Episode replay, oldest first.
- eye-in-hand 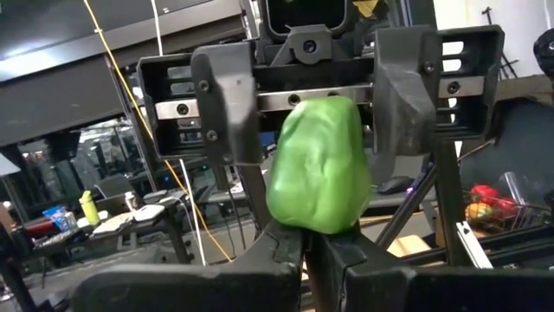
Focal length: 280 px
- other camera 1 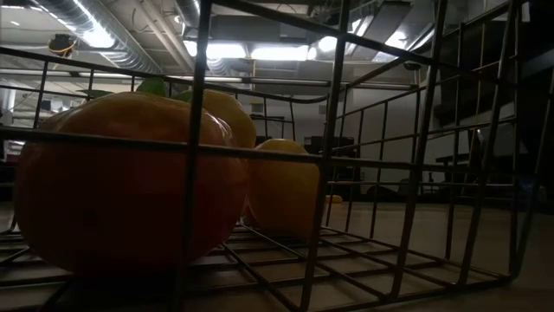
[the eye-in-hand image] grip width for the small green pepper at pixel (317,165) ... 3.0 cm
